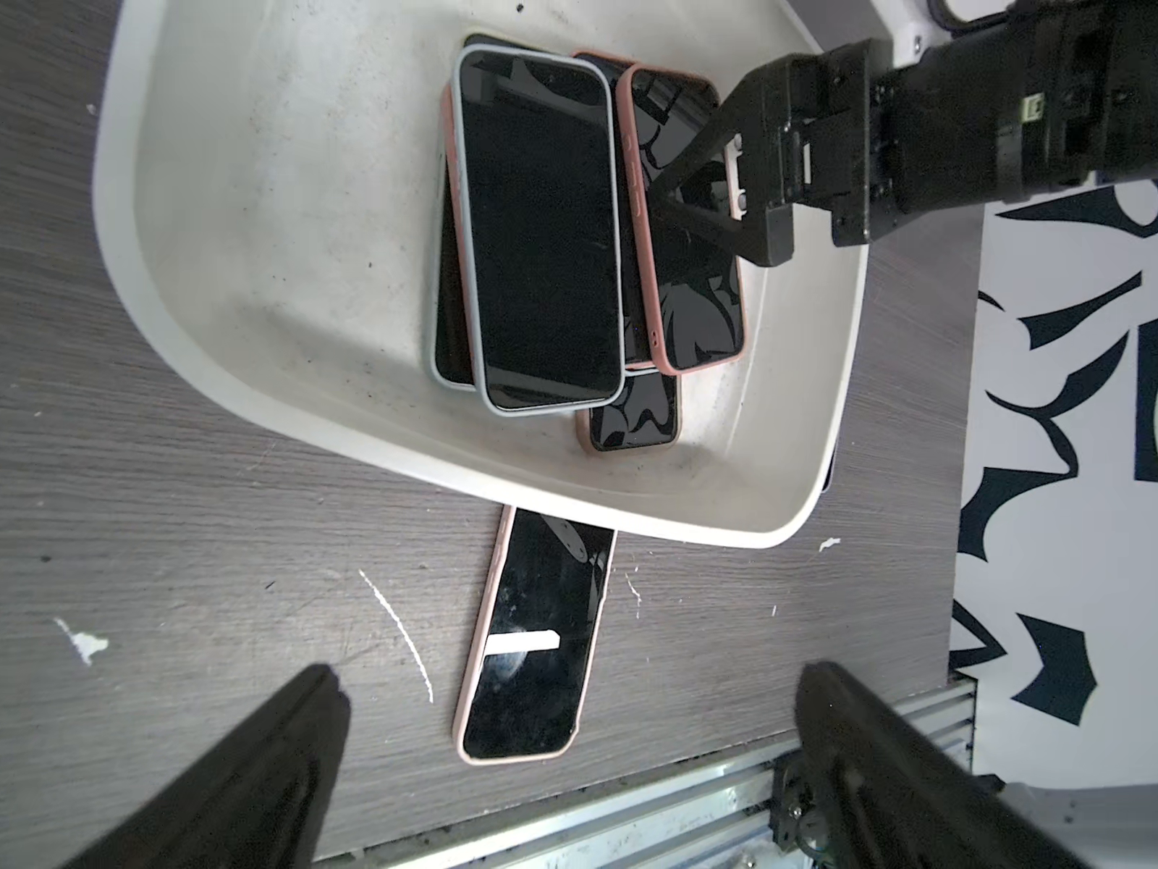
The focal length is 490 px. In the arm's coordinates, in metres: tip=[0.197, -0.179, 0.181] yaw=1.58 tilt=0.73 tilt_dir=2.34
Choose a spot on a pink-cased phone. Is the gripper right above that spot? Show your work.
Pink-cased phone: pixel (689, 300)
Spot straight below the gripper: (370, 537)
Offset right in the picture ≈ 0.153 m
Offset up in the picture ≈ 0.113 m
Picture right, in the arm's axes = (cos(yaw), sin(yaw)) = (cos(1.58), sin(1.58)) = (-0.009, 1.000)
Picture up, in the arm's axes = (-sin(yaw), cos(yaw)) = (-1.000, -0.009)
Move = offset right * picture right + offset up * picture up = 0.153 * (-0.009, 1.000) + 0.113 * (-1.000, -0.009) = (-0.114, 0.152) m
Goal = tip + move = (0.197, -0.179) + (-0.114, 0.152) = (0.083, -0.027) m
Length of the move = sqrt((-0.114)^2 + 0.152^2) = 0.190 m
Lined up (within 0.02 m)? 0.190 >= 0.02, so no
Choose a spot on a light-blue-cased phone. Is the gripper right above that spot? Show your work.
Light-blue-cased phone: pixel (539, 224)
Spot straight below the gripper: (370, 537)
Offset right in the picture ≈ 0.066 m
Offset up in the picture ≈ 0.138 m
Picture right, in the arm's axes = (cos(yaw), sin(yaw)) = (cos(1.58), sin(1.58)) = (-0.009, 1.000)
Picture up, in the arm's axes = (-sin(yaw), cos(yaw)) = (-1.000, -0.009)
Move = offset right * picture right + offset up * picture up = 0.066 * (-0.009, 1.000) + 0.138 * (-1.000, -0.009) = (-0.139, 0.065) m
Goal = tip + move = (0.197, -0.179) + (-0.139, 0.065) = (0.058, -0.114) m
Length of the move = sqrt((-0.139)^2 + 0.065^2) = 0.153 m
Lined up (within 0.02 m)? 0.153 >= 0.02, so no
